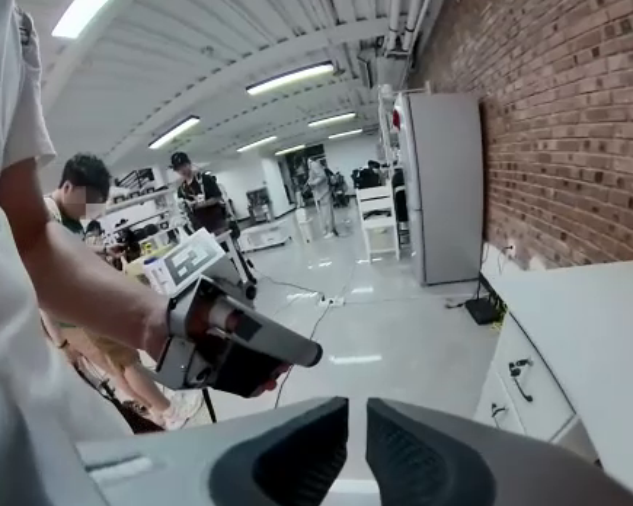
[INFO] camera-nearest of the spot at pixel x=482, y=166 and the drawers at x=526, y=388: The drawers at x=526, y=388.
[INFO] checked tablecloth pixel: Checked tablecloth not found.
